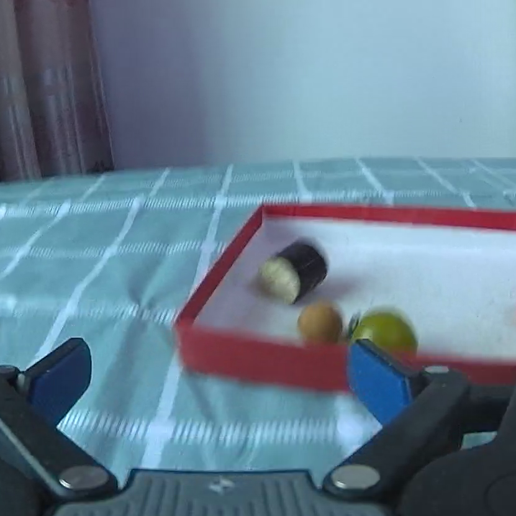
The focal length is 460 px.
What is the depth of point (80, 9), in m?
1.185
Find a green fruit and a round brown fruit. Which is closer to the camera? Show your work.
Green fruit: at (387, 328), depth ≈ 21.9 cm
Round brown fruit: at (321, 322), depth ≈ 24.8 cm
Comparison: 21.9 < 24.8
Closer to the camera: green fruit
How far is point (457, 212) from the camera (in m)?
0.344
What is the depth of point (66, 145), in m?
1.221
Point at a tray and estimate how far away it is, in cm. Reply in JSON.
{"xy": [456, 269], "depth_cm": 32.1}
